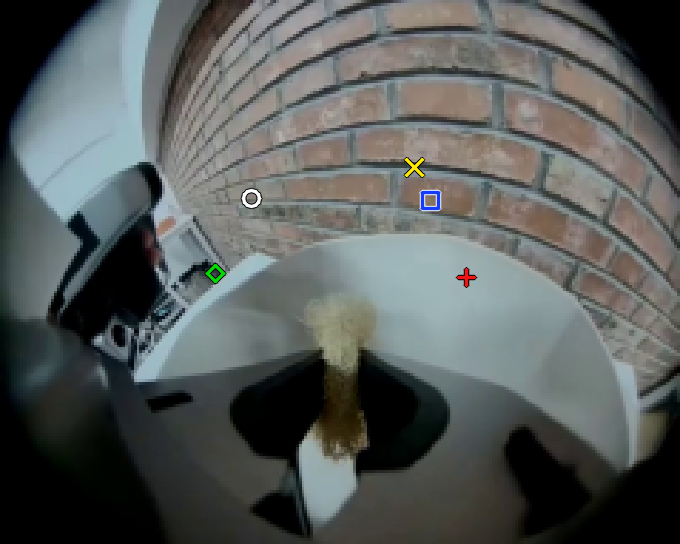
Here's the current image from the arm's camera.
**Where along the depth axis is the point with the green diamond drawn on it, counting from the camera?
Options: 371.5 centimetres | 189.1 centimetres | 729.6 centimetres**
189.1 centimetres

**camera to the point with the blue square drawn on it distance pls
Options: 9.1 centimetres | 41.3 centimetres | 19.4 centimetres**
19.4 centimetres

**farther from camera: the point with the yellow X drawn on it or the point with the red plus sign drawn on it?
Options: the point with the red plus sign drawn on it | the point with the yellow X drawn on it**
the point with the yellow X drawn on it

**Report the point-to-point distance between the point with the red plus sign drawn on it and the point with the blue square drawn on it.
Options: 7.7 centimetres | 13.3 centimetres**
13.3 centimetres

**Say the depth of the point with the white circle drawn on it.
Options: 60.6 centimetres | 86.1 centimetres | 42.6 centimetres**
42.6 centimetres

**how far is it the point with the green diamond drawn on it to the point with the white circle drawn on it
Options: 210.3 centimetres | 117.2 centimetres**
210.3 centimetres

